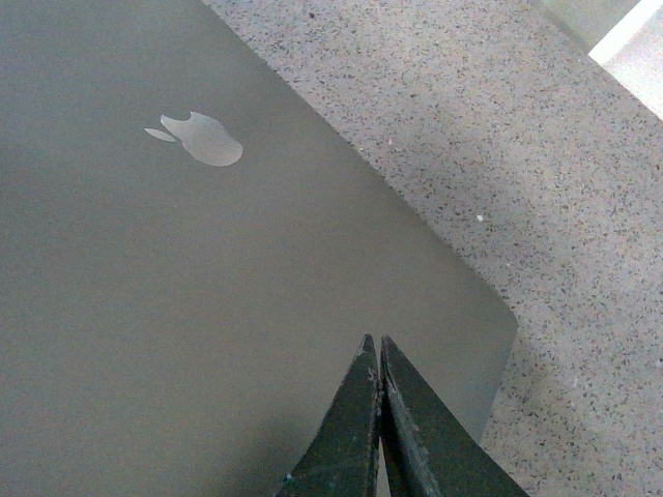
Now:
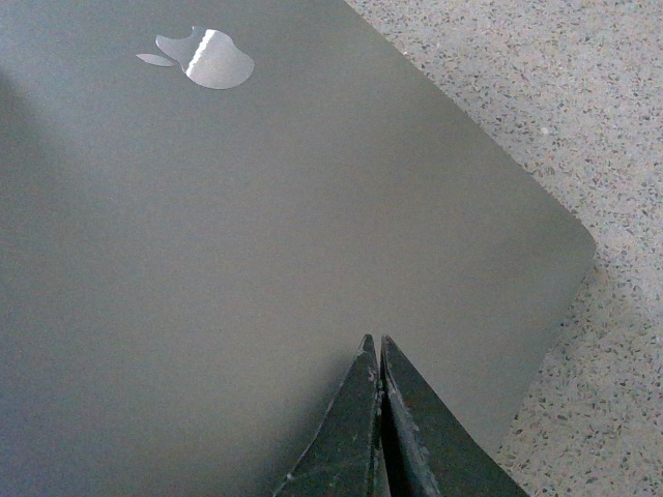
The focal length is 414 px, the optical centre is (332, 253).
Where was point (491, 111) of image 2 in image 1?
[434, 200]
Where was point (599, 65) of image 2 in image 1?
[526, 160]
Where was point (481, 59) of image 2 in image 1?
[426, 154]
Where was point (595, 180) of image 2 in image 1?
[521, 262]
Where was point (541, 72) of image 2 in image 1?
[477, 167]
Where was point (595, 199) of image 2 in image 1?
[521, 278]
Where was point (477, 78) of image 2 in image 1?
[422, 171]
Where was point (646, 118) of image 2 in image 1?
[566, 207]
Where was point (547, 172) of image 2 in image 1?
[481, 255]
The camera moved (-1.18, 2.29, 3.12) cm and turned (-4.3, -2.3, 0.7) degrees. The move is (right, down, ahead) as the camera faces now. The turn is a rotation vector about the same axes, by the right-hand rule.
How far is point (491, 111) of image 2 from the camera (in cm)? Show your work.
Match in image 1: (434, 200)
Lens distortion: small
Without the rotation = (434, 200) rotated by (4.3, 2.3, -0.7) degrees = (452, 166)
Shift in y = 166 - 111 = 55 px
Pixels from centre = 166 - 253 = -87 px
Depth = (focal length · move down - pixels from centre · move ahead) / shift = (414 · 2.29 - (-87) · 3.12) / 55 = (948.06 - (-271.44)) / 55 = 1219.5 / 55 = 22.2 cm
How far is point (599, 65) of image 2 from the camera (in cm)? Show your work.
Match in image 1: (526, 160)
Lens distortion: small
Without the rotation = (526, 160) rotated by (4.3, 2.3, -0.7) degrees = (550, 122)
Shift in y = 122 - 65 = 57 px
Pixels from centre = 122 - 253 = -131 px
Depth = (focal length · move down - pixels from centre · move ahead) / shift = (414 · 2.29 - (-131) · 3.12) / 57 = (948.06 - (-408.72)) / 57 = 1356.78 / 57 = 23.8 cm
